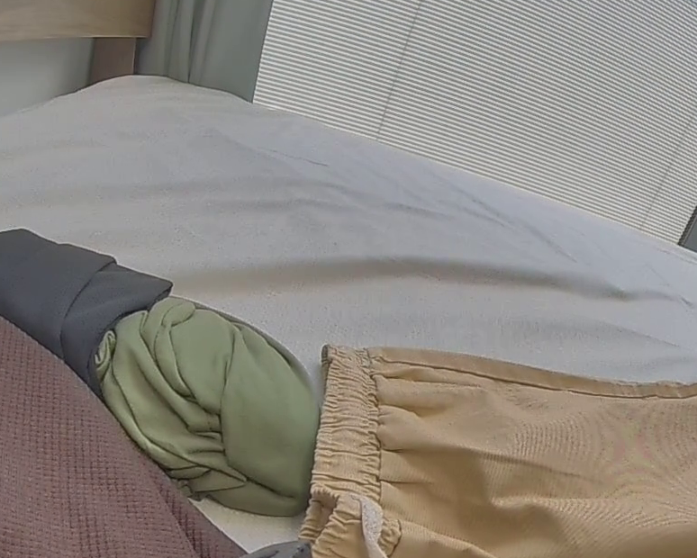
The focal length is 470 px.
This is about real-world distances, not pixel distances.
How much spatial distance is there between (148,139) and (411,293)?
0.450 meters

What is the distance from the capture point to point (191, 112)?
32.90 inches

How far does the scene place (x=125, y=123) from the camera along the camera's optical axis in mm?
688

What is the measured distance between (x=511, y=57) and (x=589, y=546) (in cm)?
117.6

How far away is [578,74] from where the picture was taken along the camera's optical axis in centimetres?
106.9

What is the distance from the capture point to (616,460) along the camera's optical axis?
214mm

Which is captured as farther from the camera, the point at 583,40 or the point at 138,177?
the point at 583,40

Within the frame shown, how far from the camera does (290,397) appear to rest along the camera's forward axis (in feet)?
0.756

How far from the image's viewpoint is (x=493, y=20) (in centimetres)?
104.3

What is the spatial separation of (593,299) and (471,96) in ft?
2.562

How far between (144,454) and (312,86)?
1.094 metres

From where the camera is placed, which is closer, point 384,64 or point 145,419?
point 145,419

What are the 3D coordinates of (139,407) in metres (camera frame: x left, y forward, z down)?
(0.097, 0.211, 0.055)

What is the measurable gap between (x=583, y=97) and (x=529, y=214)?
1.732 feet

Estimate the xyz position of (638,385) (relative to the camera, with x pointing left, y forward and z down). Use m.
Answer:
(-0.245, 0.341, 0.093)

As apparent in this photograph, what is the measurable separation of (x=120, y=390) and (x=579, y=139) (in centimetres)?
124.8

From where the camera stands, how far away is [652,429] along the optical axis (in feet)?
0.798

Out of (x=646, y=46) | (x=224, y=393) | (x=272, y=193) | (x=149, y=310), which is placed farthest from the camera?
(x=646, y=46)

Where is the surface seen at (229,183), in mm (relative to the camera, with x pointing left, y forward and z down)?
(141, 563, -110)

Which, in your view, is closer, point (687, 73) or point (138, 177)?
point (138, 177)

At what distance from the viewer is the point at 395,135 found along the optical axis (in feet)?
3.891

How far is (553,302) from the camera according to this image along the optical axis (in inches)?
18.86

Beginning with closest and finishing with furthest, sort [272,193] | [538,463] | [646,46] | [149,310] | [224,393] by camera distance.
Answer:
1. [538,463]
2. [224,393]
3. [149,310]
4. [272,193]
5. [646,46]
